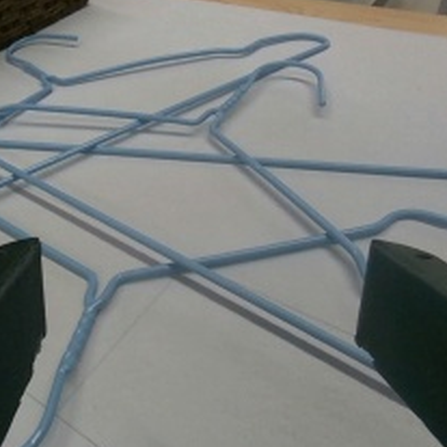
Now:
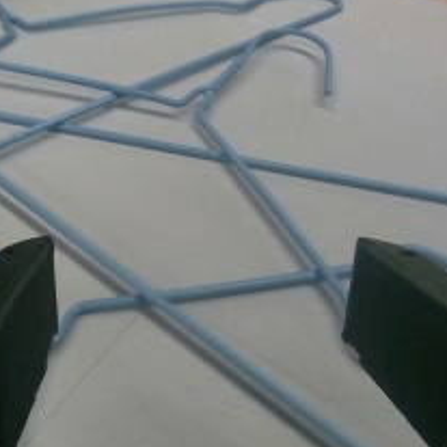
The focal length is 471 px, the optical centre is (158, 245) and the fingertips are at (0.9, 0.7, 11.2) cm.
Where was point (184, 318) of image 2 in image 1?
[216, 278]
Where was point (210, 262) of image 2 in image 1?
[233, 236]
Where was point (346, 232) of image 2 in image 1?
[352, 205]
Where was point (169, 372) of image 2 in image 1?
[204, 321]
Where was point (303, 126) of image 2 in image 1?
[304, 131]
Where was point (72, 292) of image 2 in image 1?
[113, 267]
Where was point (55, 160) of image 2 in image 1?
[91, 173]
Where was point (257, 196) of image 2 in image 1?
[270, 185]
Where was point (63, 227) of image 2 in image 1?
[101, 221]
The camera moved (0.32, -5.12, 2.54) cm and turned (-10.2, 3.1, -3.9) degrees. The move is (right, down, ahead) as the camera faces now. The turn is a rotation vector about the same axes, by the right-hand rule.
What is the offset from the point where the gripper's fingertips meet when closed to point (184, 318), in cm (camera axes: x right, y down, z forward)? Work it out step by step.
Same point in image 1: (216, 278)
Lens distortion: small
With the camera's turn undone = (216, 278) rotated by (10.2, -3.1, 3.9) degrees = (191, 197)
Parallax in y = 197 - 318 = -121 px
Pixels from centre = 197 - 245 = -48 px
Depth = (focal length · move down - pixels from centre · move ahead) / parallax = (471 · (-5.12) - (-48) · 2.54) / (-121) = (-2411.52 - (-121.92)) / (-121) = -2289.6 / (-121) = 18.9 cm
Right of the camera = (x - centre x) · depth / focal length = (184 - 158) · 18.9 / 471 = 1.0 cm
Down from the camera = (y - centre y) · depth / focal length = (318 - 245) · 18.9 / 471 = 2.9 cm
From the fingertips = (right, down, depth) - fingertips = (1.0, 2.9, 18.9) - (0.9, 0.7, 11.2) = (0.1, 2.2, 7.7) cm
Would the fingertips close on that exact spot? no
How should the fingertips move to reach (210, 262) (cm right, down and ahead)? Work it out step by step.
Same point in image 1: (233, 236)
Lens distortion: small
With the camera's turn undone = (233, 236) rotated by (10.2, -3.1, 3.9) degrees = (211, 156)
Parallax in y = 156 - 262 = -106 px
Pixels from centre = 156 - 245 = -89 px
Depth = (focal length · move down - pixels from centre · move ahead) / parallax = (471 · (-5.12) - (-89) · 2.54) / (-106) = (-2411.52 - (-226.06)) / (-106) = -2185.46 / (-106) = 20.6 cm
Right of the camera = (x - centre x) · depth / focal length = (210 - 158) · 20.6 / 471 = 2.3 cm
Down from the camera = (y - centre y) · depth / focal length = (262 - 245) · 20.6 / 471 = 0.7 cm
From the fingertips = (right, down, depth) - fingertips = (2.3, 0.7, 20.6) - (0.9, 0.7, 11.2) = (1.4, 0.0, 9.4) cm
Would the fingertips close on that exact spot? no
